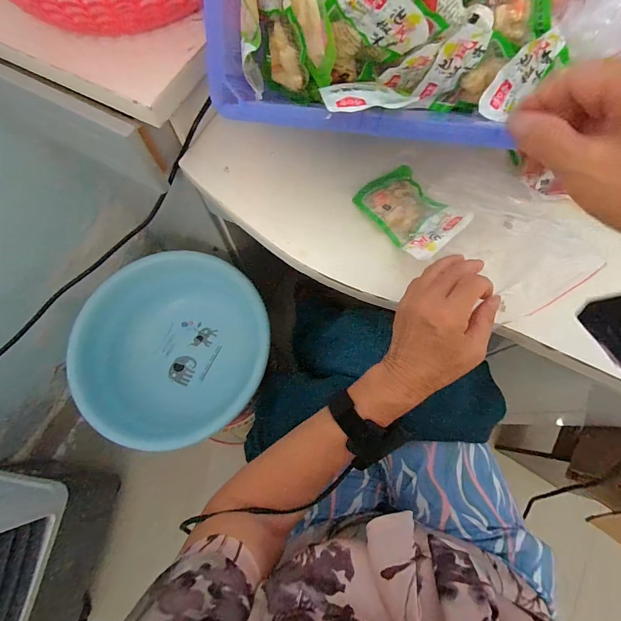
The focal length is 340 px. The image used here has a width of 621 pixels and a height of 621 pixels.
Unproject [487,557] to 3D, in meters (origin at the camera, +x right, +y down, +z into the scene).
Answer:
(0.193, 0.269, 0.367)

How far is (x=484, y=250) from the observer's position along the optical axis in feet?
1.17

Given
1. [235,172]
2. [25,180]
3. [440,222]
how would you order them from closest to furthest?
[440,222] < [235,172] < [25,180]

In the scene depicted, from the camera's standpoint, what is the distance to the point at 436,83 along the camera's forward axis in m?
0.30

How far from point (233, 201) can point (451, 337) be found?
0.998 feet

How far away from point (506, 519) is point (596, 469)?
0.834 feet

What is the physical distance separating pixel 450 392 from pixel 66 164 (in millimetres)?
718

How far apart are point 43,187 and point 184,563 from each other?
1.934 ft

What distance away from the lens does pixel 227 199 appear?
1.393ft

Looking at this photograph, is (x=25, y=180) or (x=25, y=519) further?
(x=25, y=519)

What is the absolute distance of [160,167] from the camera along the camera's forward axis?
433 millimetres

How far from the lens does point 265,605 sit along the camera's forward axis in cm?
24.1

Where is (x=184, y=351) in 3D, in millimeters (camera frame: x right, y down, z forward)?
(-275, 89, 735)

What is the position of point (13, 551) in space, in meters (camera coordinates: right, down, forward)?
(-0.482, 0.390, 0.546)

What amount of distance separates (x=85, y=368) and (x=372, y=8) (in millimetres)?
673

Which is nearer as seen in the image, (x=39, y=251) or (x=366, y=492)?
(x=366, y=492)

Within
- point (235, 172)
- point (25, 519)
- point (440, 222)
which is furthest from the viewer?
point (25, 519)

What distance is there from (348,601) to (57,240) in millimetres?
708

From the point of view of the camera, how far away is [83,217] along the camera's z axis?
67.5cm

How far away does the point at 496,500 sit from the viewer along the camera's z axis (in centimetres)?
40.9

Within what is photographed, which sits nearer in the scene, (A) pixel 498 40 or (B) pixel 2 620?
(A) pixel 498 40

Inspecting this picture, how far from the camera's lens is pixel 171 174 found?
46.2cm

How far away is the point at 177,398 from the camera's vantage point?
0.69 metres
